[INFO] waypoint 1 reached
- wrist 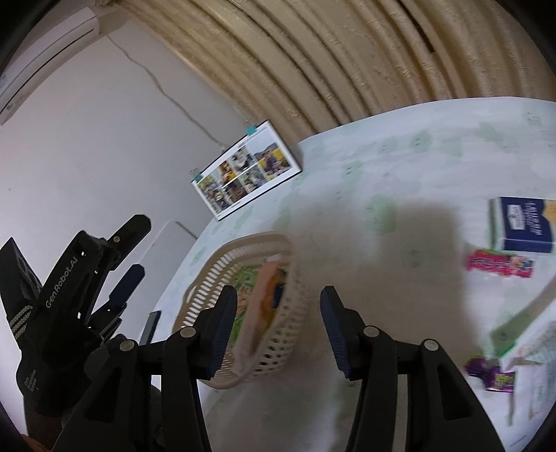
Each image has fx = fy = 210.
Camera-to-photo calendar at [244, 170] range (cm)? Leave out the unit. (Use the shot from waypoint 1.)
50.3
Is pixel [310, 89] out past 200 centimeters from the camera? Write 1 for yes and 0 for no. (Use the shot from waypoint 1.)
0
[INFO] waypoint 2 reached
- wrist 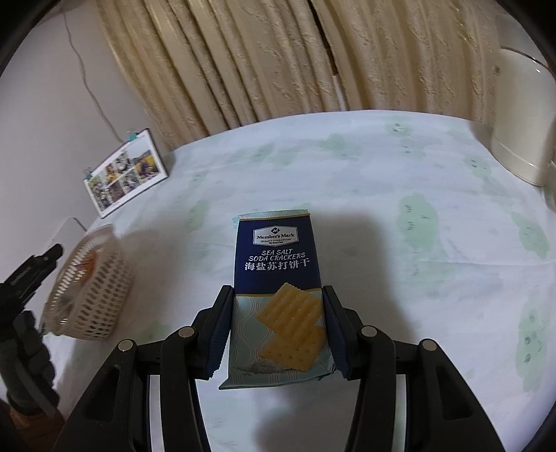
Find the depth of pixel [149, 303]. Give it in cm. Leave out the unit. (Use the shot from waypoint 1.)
90.4
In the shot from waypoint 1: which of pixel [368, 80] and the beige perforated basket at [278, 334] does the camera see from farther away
pixel [368, 80]
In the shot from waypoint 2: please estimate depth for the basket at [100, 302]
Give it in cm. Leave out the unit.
16.8
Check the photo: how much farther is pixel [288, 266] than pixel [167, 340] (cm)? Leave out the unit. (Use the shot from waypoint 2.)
5.6
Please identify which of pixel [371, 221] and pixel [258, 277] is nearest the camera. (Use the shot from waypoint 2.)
pixel [258, 277]
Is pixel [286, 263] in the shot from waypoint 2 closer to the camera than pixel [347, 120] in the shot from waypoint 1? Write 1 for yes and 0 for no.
1
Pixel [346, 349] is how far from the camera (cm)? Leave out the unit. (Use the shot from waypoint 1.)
7.1
